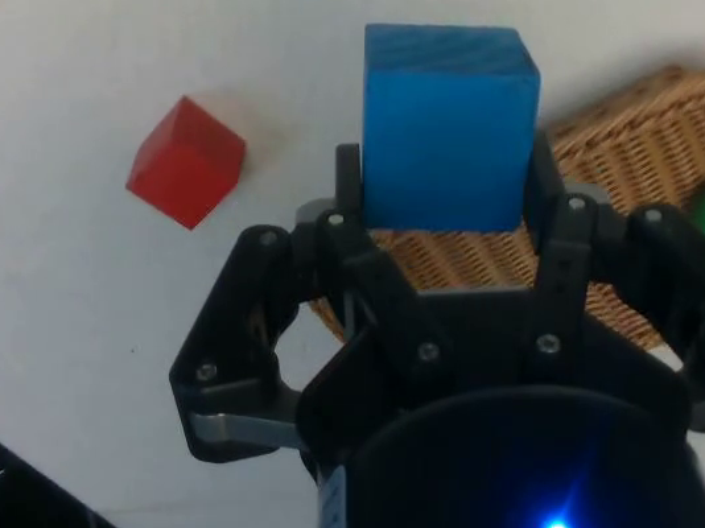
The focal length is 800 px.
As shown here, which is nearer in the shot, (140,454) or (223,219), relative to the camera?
(223,219)

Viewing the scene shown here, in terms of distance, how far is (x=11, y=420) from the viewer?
701 mm

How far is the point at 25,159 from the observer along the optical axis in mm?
525

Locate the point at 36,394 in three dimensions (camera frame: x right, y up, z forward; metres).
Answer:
(-0.266, -0.110, 0.677)

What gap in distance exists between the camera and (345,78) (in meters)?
0.487

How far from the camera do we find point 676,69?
0.468 m

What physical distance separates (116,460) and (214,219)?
303 millimetres

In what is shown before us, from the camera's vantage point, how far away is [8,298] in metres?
0.606

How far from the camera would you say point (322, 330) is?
627 mm

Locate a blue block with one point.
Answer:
[449,127]

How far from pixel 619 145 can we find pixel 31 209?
39.0cm

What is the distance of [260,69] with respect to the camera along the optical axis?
48.3cm

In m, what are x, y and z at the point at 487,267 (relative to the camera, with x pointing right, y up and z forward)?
(0.095, -0.002, 0.565)

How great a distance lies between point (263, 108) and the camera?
1.642 ft

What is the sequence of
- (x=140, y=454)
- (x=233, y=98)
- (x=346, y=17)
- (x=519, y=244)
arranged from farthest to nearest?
(x=140, y=454) → (x=519, y=244) → (x=233, y=98) → (x=346, y=17)

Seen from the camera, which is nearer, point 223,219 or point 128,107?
point 128,107

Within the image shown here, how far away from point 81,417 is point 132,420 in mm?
44

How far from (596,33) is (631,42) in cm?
2.2
